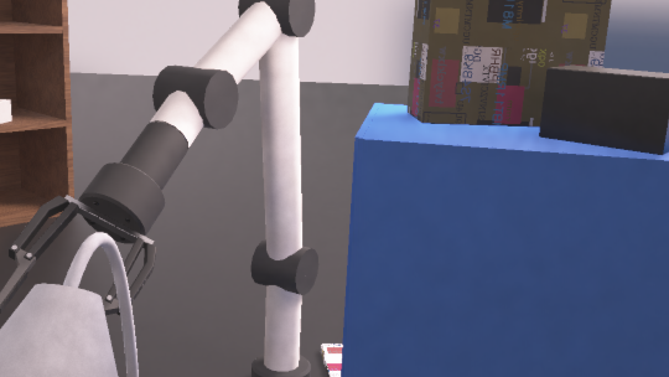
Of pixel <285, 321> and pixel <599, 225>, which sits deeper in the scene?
pixel <285, 321>

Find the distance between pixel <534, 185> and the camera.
about 55.6 cm

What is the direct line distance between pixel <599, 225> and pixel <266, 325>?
about 59.4 cm

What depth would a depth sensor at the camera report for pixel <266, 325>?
about 104.7 cm

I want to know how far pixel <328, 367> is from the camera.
about 111.7 cm

